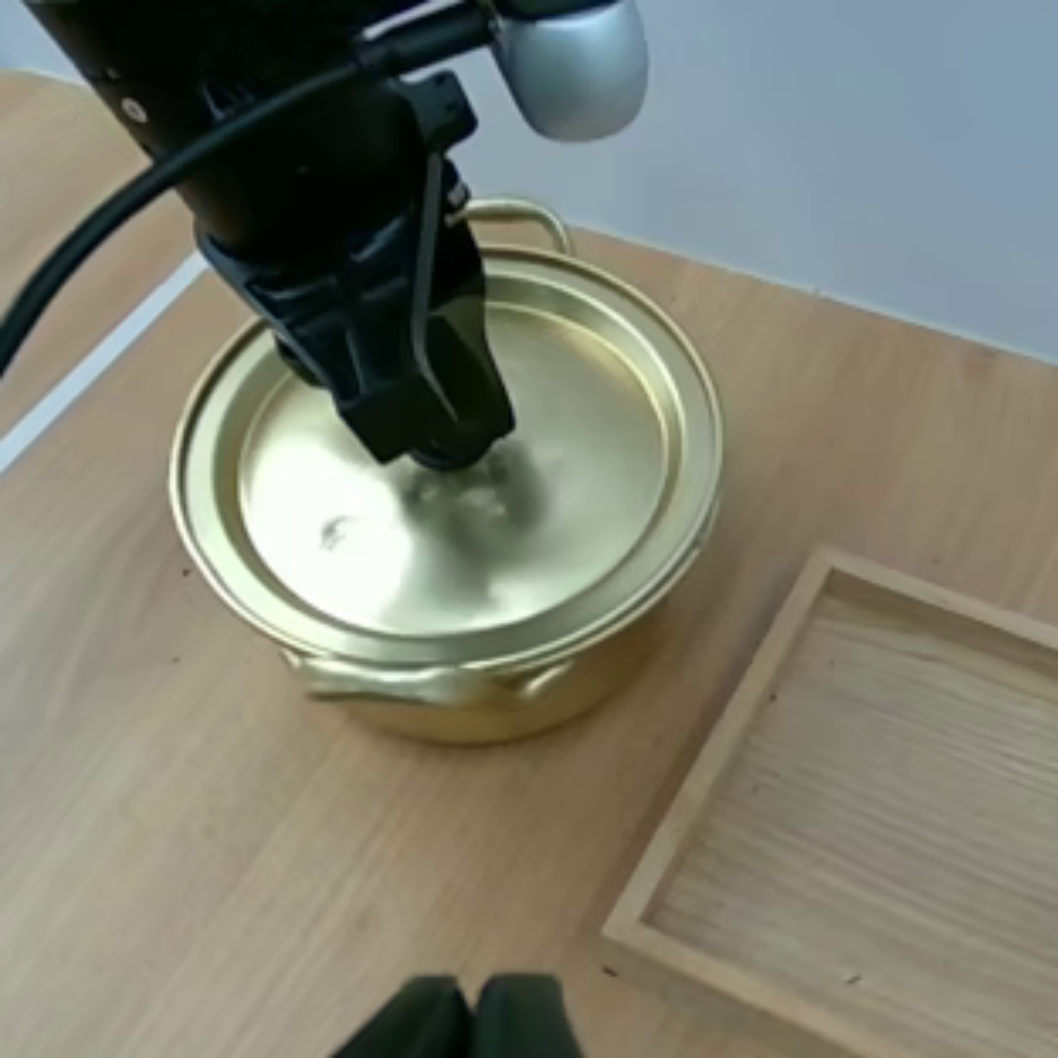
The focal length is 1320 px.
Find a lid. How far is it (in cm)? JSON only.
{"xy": [500, 564], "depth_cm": 38.9}
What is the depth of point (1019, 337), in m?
0.53
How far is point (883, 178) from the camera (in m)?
0.50
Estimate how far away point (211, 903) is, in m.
0.41
